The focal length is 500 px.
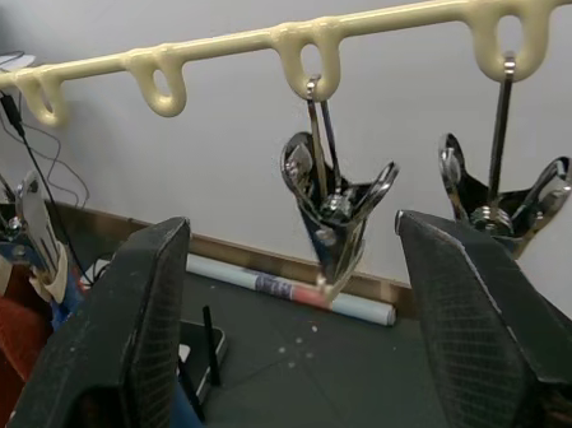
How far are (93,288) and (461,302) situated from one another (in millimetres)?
57

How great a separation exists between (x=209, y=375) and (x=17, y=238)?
90.2 centimetres

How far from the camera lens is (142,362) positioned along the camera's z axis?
0.066m

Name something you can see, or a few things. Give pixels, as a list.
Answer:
- bare metal clip (334, 205)

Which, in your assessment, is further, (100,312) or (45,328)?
(45,328)

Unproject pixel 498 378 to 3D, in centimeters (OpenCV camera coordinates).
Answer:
(2.8, 2.2, 6.9)

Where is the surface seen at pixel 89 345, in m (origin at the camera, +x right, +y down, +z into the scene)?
(-0.026, 0.017, 0.065)

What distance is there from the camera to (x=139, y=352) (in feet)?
0.214

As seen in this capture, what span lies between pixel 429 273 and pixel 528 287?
2.2 centimetres

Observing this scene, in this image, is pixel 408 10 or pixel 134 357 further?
pixel 408 10

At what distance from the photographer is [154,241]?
0.085 m

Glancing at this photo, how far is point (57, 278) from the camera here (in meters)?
0.193

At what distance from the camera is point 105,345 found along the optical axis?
0.065 meters

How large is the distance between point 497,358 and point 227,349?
3.663 feet

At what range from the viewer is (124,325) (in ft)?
0.220

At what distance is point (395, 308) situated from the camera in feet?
3.898

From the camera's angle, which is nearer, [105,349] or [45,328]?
[105,349]

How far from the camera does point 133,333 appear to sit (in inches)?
2.60
